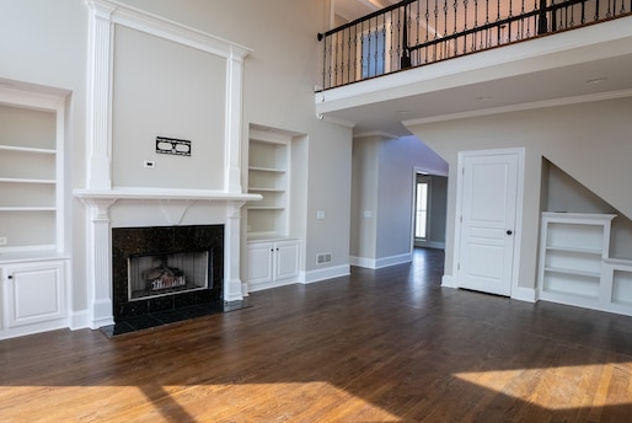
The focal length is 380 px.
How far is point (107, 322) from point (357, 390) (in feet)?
9.07

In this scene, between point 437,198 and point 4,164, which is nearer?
point 4,164

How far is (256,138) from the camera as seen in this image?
581cm

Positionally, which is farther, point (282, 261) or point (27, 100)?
point (282, 261)

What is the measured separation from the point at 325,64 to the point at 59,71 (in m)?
4.04

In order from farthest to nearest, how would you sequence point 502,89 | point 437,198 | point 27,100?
point 437,198, point 502,89, point 27,100

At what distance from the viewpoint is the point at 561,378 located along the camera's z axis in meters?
3.22

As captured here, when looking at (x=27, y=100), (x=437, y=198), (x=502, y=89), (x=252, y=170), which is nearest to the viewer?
(x=27, y=100)

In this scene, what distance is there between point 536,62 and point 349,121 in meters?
3.09

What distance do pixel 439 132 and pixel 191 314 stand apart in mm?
4748

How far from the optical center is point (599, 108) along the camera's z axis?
5.09 metres

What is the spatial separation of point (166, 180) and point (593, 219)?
18.1 ft

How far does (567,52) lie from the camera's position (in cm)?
391

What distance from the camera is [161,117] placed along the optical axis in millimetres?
4313

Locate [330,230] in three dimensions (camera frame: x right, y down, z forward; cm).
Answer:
(23, 34, 665)

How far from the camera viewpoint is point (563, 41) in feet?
12.8

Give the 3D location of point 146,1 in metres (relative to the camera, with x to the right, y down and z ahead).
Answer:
(-1.90, -2.34, 4.12)

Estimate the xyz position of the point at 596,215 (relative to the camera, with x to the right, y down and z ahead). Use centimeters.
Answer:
(367, 6, 529)

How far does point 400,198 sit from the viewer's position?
832 centimetres

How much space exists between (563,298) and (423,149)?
447 centimetres

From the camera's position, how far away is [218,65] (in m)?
4.83

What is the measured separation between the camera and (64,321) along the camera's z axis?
376 centimetres

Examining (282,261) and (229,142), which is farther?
(282,261)
